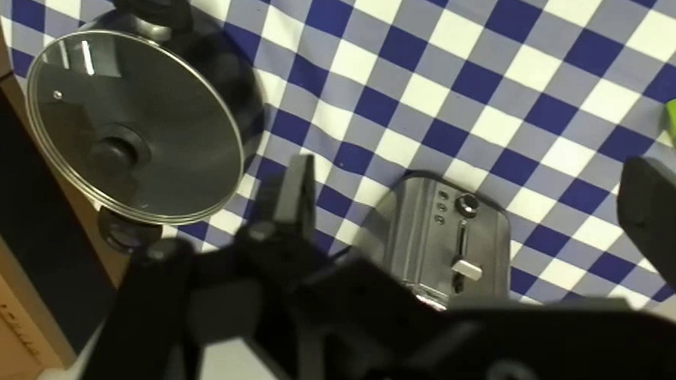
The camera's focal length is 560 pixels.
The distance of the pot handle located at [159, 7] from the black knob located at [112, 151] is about 147 millimetres.
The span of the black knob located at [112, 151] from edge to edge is 43 millimetres.
